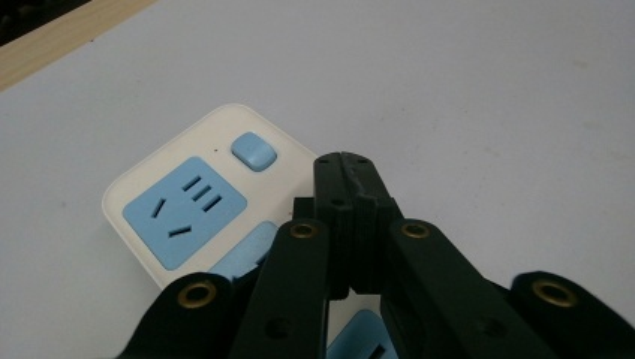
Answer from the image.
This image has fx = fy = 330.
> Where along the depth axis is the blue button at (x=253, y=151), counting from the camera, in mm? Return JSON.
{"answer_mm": 125}
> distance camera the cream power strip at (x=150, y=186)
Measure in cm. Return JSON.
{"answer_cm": 12}
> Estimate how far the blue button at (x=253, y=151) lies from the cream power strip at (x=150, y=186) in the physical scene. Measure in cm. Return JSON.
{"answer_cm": 4}
